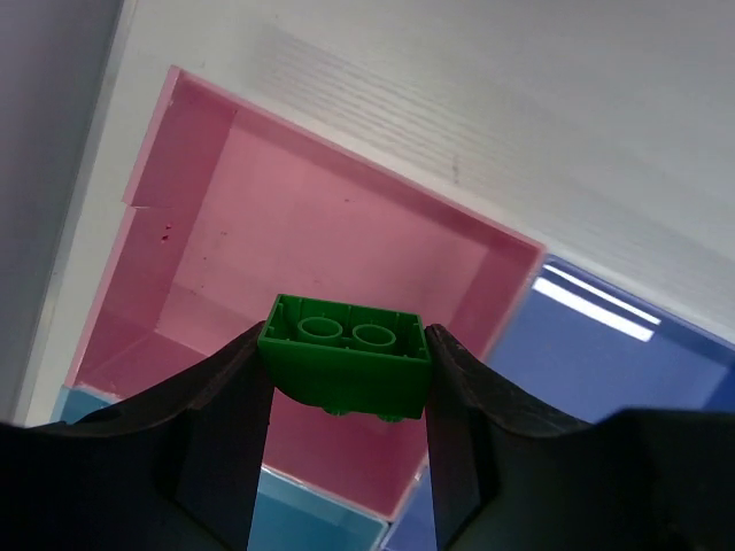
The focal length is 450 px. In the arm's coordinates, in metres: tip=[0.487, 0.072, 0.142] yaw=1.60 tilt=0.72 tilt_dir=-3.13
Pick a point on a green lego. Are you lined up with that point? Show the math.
Green lego: pixel (345, 354)
Spot straight below the gripper: (346, 333)
Offset right in the picture ≈ 0.000 m
Offset up in the picture ≈ 0.003 m
Picture right, in the arm's axes = (cos(yaw), sin(yaw)) = (cos(1.60), sin(1.60)) = (-0.029, 1.000)
Picture up, in the arm's axes = (-sin(yaw), cos(yaw)) = (-1.000, -0.029)
Move = offset right × picture right + offset up × picture up = 0.000 × (-0.029, 1.000) + 0.003 × (-1.000, -0.029) = (-0.003, 0.000) m
Target = tip + move = (0.487, 0.072) + (-0.003, 0.000) = (0.484, 0.072) m
Distance to move = √((-0.003)² + 0.000²) = 0.003 m
Lined up (within 0.02 m)? 0.003 < 0.02, so yes
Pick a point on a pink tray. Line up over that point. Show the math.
Pink tray: pixel (287, 230)
Spot straight below the gripper: (346, 333)
Offset right in the picture ≈ -0.036 m
Offset up in the picture ≈ 0.029 m
Picture right, in the arm's axes = (cos(yaw), sin(yaw)) = (cos(1.60), sin(1.60)) = (-0.029, 1.000)
Picture up, in the arm's axes = (-sin(yaw), cos(yaw)) = (-1.000, -0.029)
Move = offset right × picture right + offset up × picture up = -0.036 × (-0.029, 1.000) + 0.029 × (-1.000, -0.029) = (-0.028, -0.037) m
Target = tip + move = (0.487, 0.072) + (-0.028, -0.037) = (0.459, 0.035) m
Distance to move = √((-0.028)² + (-0.037)²) = 0.046 m
Lined up already (within 0.02 m)? 0.046 ≥ 0.02, so no
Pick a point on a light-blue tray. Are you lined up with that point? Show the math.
Light-blue tray: pixel (310, 517)
Spot straight below the gripper: (346, 333)
Offset right in the picture ≈ -0.028 m
Offset up in the picture ≈ -0.159 m
Picture right, in the arm's axes = (cos(yaw), sin(yaw)) = (cos(1.60), sin(1.60)) = (-0.029, 1.000)
Picture up, in the arm's axes = (-sin(yaw), cos(yaw)) = (-1.000, -0.029)
Move = offset right × picture right + offset up × picture up = -0.028 × (-0.029, 1.000) + (-0.159) × (-1.000, -0.029) = (0.160, -0.023) m
Target = tip + move = (0.487, 0.072) + (0.160, -0.023) = (0.647, 0.049) m
Distance to move = √(0.160² + (-0.023)²) = 0.162 m
Lined up (within 0.02 m)? 0.162 ≥ 0.02, so no
